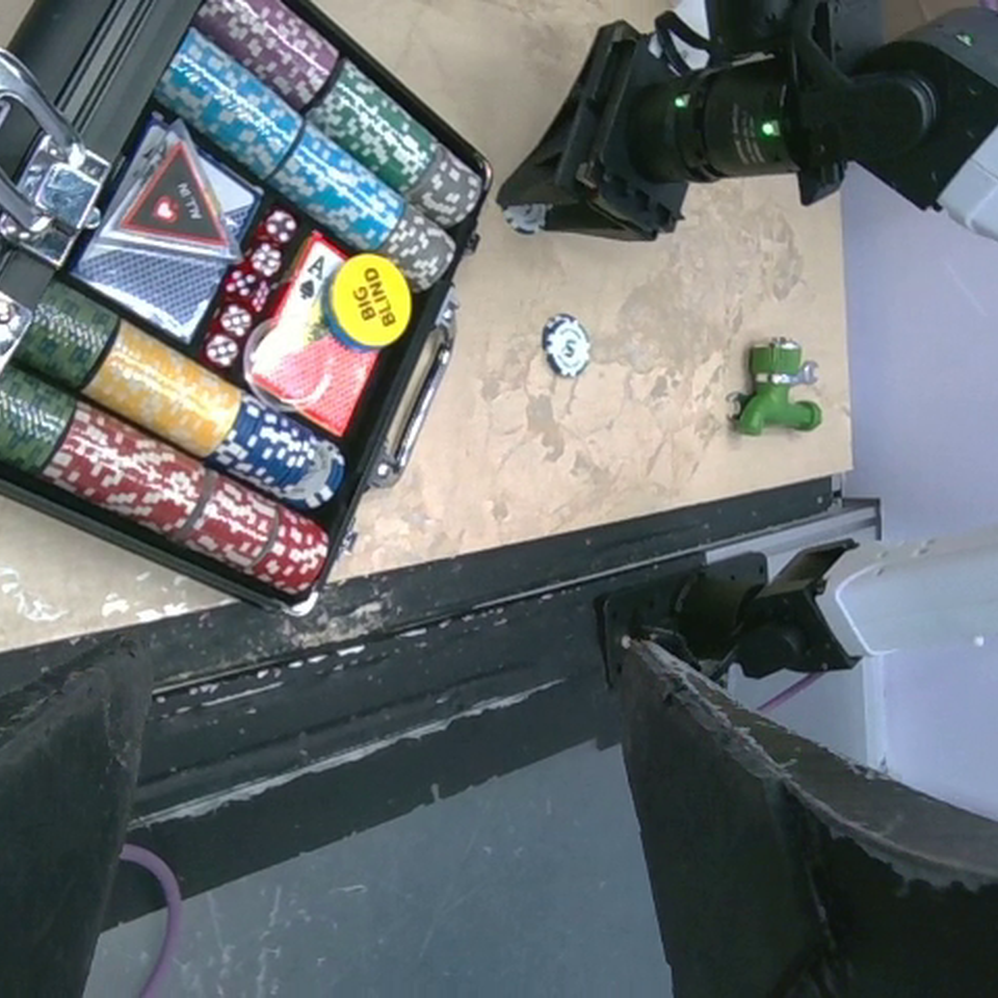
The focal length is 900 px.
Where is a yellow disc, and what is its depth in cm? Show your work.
Pixel: (366, 290)
Opposite edges: (369, 254), (369, 348)
Apparent size = 348 - 254 = 94 px
Physical size ≈ 5.1 cm
Depth = focal length * physical size / apparent size = 900 * 5.1 / 94 = 48.8 cm
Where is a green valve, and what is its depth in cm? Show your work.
Pixel: (784, 369)
Opposite edges: (770, 342), (779, 425)
Apparent size = sqrt((779 - 770)^2 + (425 - 342)^2) = 83 px
Physical size ≈ 7.0 cm
Depth = focal length * physical size / apparent size = 900 * 7.0 / 83 = 75.9 cm
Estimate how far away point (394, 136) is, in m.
0.48
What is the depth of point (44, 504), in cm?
40.4
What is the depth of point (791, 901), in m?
0.08
